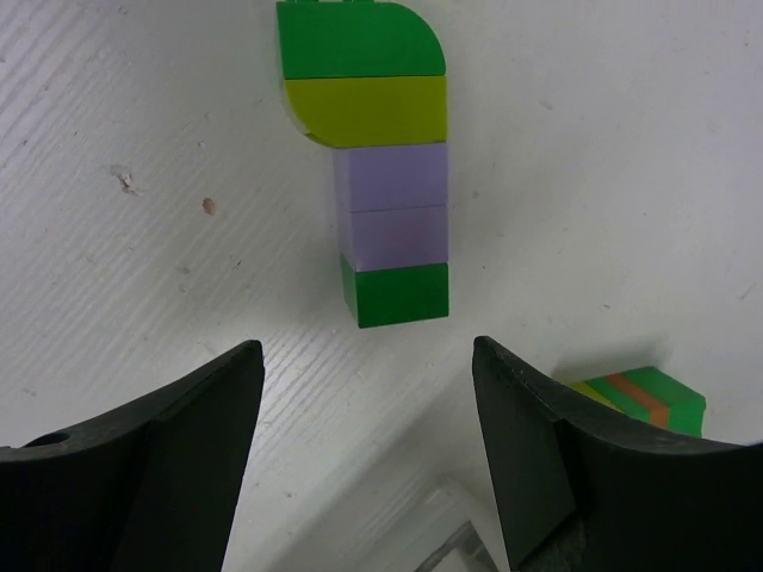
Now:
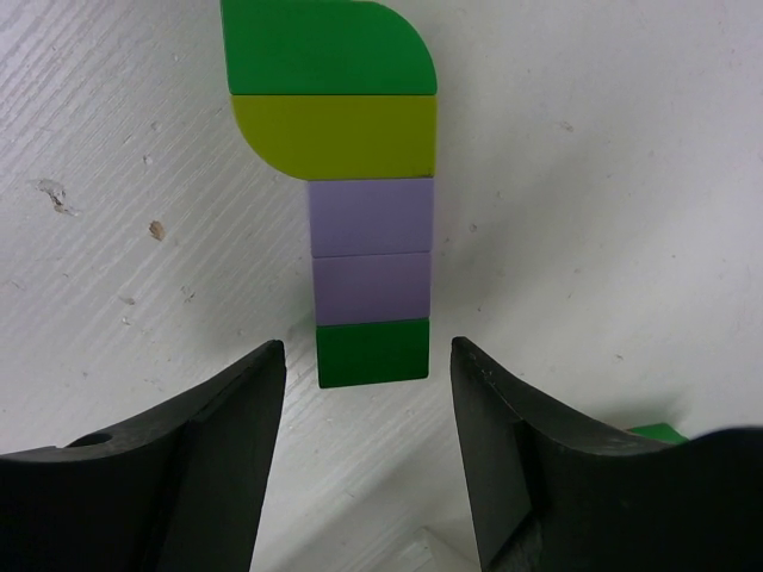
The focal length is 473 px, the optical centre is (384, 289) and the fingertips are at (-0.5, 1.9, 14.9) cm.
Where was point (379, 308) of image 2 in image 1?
[406, 254]
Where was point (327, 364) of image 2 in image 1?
[364, 305]
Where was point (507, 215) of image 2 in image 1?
[503, 183]
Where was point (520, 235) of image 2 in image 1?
[515, 200]
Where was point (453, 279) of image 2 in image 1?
[461, 240]
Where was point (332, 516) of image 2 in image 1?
[363, 466]
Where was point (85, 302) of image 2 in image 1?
[147, 272]
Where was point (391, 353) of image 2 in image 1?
[417, 294]
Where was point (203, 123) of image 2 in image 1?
[247, 112]
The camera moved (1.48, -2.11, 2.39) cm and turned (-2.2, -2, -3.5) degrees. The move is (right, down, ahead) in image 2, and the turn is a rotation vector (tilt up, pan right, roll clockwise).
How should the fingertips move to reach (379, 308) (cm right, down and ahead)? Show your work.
In image 1: (406, 254)
Lens distortion: small
Without the rotation = (406, 254) rotated by (2.2, 2, 3.5) degrees = (425, 238)
Shift in y = 238 − 308 = -70 px
Pixels from centre = 238 − 289 = -51 px
Depth = (focal length × move down − pixels from centre × move ahead) ÷ shift = (473 × (-2.11) − (-51) × 2.39) ÷ (-70) = (-998.03 − (-121.89)) ÷ (-70) = -876.14 ÷ (-70) = 12.5 cm
Right of the camera = (x − centre x) × depth ÷ focal length = (379 − 384) × 12.5 ÷ 473 = -0.1 cm
Down from the camera = (y − centre y) × depth ÷ focal length = (308 − 289) × 12.5 ÷ 473 = 0.5 cm
From the fingertips = (right, down, depth) − fingertips = (-0.1, 0.5, 12.5) − (-0.5, 1.9, 14.9) = (0.4, -1.4, -2.4) cm
Would closing now pinch that exact spot? no
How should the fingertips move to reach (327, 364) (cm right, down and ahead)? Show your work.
In image 1: (364, 305)
Lens distortion: small
Without the rotation = (364, 305) rotated by (2.2, 2, 3.5) degrees = (380, 286)
Shift in y = 286 − 364 = -78 px
Pixels from centre = 286 − 289 = -3 px
Depth = (focal length × move down − pixels from centre × move ahead) ÷ shift = (473 × (-2.11) − (-3) × 2.39) ÷ (-78) = (-998.03 − (-7.17)) ÷ (-78) = -990.86 ÷ (-78) = 12.7 cm
Right of the camera = (x − centre x) × depth ÷ focal length = (327 − 384) × 12.7 ÷ 473 = -1.5 cm
Down from the camera = (y − centre y) × depth ÷ focal length = (364 − 289) × 12.7 ÷ 473 = 2.0 cm
From the fingertips = (right, down, depth) − fingertips = (-1.5, 2.0, 12.7) − (-0.5, 1.9, 14.9) = (-1.0, 0.1, -2.2) cm
Would closing now pinch that exact spot? maybe
